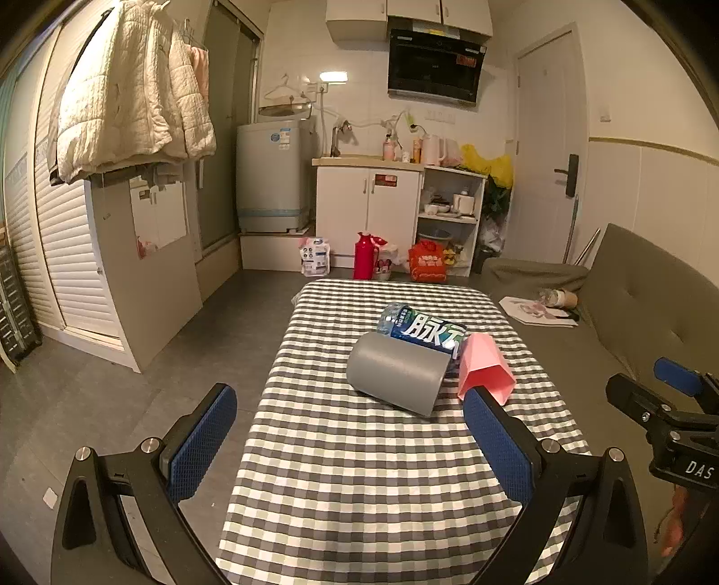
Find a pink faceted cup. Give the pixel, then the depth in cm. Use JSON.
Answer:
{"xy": [483, 367], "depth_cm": 26.9}

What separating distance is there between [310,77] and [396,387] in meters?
2.455

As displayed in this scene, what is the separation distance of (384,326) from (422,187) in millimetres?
1683

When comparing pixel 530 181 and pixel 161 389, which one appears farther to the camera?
pixel 530 181

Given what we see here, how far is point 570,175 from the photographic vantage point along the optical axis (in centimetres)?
103.3

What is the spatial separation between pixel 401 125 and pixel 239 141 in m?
1.240

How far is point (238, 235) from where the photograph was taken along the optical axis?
6.121 feet

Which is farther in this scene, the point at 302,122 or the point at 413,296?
the point at 302,122

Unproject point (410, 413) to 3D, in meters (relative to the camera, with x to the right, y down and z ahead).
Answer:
(0.067, 0.118, 0.289)

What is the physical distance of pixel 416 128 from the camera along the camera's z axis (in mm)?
1833

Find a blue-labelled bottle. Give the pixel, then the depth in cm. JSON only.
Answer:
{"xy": [423, 329], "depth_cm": 33.3}

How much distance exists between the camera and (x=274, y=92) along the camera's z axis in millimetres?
1745

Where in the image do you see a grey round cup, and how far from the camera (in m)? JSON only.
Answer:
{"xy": [398, 373], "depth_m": 0.263}

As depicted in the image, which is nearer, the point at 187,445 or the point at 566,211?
the point at 187,445

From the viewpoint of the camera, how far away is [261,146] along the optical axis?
5.034 ft

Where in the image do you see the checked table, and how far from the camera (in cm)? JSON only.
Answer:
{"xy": [360, 472], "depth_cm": 22.4}

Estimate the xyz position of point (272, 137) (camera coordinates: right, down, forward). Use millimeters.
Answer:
(-496, -1099, 1502)

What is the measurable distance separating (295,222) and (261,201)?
285 mm

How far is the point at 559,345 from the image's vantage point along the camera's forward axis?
0.736 metres

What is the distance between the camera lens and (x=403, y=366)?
0.872 feet

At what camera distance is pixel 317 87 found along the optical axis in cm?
171.9
